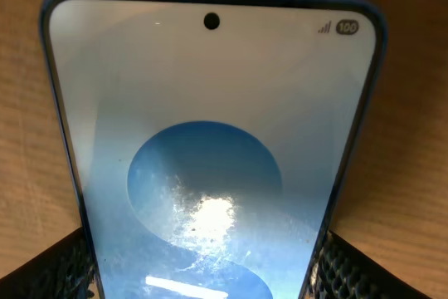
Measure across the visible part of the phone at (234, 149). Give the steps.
Physical size ~ 7.7 cm
Opposite edges: (65, 149), (351, 149)
Size in the image = 351 - 65 = 286 px
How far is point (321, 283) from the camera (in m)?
0.093
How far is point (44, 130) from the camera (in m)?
0.076
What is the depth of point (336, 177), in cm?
7.3
